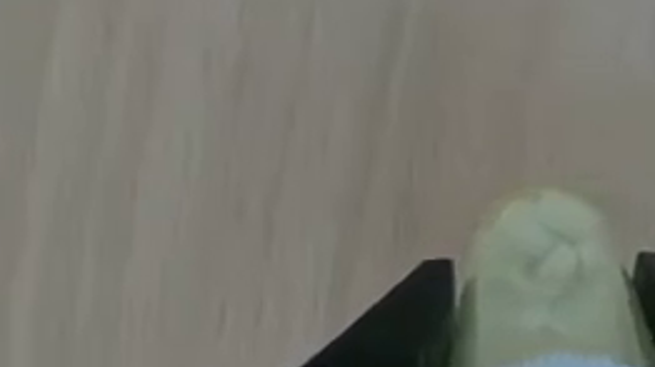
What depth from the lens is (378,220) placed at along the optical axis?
4.74 inches

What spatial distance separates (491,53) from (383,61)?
0.051ft

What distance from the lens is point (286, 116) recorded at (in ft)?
0.385

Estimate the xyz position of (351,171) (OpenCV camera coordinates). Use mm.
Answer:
(4, -2, 119)

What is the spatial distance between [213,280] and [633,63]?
70mm

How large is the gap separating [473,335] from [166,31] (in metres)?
0.061

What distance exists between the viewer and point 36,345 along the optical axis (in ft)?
0.418

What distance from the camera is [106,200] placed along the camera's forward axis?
122mm

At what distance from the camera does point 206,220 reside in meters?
0.122

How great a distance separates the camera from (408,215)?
12.0 centimetres

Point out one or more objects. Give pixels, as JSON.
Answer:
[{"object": "small clear cylindrical plastic bottle", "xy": [548, 325]}]

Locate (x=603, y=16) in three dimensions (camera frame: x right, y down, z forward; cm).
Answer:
(4.0, -2.4, 11.1)

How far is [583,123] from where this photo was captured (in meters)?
0.115

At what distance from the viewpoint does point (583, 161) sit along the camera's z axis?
0.116 metres
